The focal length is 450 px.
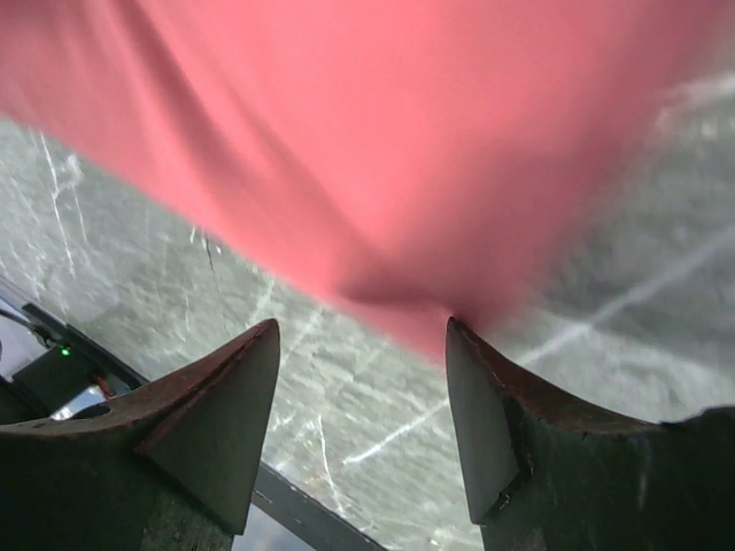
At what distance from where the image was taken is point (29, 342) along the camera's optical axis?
0.63 m

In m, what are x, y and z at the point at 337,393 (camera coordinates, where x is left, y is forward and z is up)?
(0.023, 0.264, -0.070)

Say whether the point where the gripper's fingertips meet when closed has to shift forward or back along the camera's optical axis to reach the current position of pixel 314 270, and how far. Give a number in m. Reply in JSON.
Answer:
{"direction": "forward", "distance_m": 0.046}

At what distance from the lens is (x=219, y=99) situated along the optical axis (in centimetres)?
16.5

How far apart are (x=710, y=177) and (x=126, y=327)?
0.43m

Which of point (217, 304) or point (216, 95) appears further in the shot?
point (217, 304)

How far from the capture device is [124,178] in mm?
252

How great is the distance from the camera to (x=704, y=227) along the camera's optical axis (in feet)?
0.37

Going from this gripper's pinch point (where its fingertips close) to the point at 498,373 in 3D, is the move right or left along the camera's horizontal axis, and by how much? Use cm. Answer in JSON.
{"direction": "right", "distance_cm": 3.1}

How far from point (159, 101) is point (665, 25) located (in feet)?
0.58

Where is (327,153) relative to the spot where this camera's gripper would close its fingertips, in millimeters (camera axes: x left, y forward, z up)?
(11, 3, 59)

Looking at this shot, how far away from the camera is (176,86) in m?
0.17

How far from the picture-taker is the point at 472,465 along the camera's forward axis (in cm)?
10.4

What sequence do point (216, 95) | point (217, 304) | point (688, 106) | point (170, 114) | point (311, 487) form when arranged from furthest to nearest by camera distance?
point (311, 487) > point (217, 304) > point (170, 114) > point (216, 95) > point (688, 106)

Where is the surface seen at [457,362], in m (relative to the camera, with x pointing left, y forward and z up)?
(-0.022, 0.122, -0.024)

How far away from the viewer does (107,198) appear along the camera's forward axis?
0.28 meters

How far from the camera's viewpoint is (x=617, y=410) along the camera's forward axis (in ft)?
0.53

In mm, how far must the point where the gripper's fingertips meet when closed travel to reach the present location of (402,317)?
43

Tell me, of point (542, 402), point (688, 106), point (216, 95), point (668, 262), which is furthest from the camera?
point (216, 95)

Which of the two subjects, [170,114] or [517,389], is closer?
[517,389]

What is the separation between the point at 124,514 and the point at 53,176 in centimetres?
31.9

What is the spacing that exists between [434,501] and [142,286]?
24.9 cm

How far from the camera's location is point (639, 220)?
0.12 m

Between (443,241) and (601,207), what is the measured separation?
0.05 metres

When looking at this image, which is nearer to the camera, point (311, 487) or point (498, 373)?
point (498, 373)

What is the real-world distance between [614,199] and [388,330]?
0.11 m

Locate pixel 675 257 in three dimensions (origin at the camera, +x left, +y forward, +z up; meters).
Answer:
(-0.081, 0.121, 0.004)
